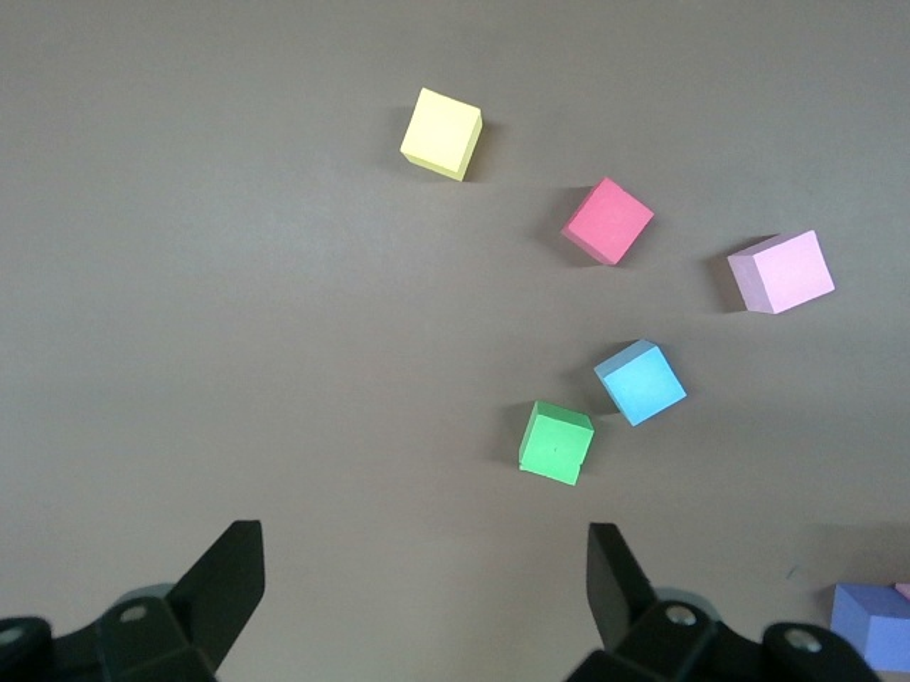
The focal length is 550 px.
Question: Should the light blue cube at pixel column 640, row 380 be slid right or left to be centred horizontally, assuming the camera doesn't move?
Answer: left

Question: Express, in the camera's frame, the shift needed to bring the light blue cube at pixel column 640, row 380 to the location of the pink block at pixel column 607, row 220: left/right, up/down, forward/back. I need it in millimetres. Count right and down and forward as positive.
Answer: (-37, -154, -18)

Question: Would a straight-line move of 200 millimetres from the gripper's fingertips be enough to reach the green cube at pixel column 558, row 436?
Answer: no

